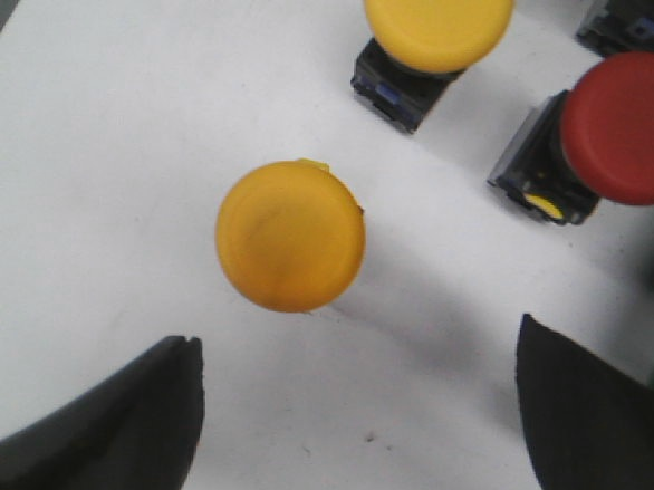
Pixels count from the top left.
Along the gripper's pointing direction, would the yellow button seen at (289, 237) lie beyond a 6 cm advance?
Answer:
No
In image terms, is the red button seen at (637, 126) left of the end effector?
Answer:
No
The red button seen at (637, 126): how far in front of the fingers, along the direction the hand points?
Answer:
I'd say 4.3 cm.
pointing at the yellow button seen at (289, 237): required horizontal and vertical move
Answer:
The offset is 1.6 cm left and 2.5 cm up.
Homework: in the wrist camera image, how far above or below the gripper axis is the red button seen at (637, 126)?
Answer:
That's 5.1 cm up, gripper frame.
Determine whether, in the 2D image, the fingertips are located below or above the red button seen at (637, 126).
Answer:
In the 2D image, the fingertips are below the red button seen at (637, 126).
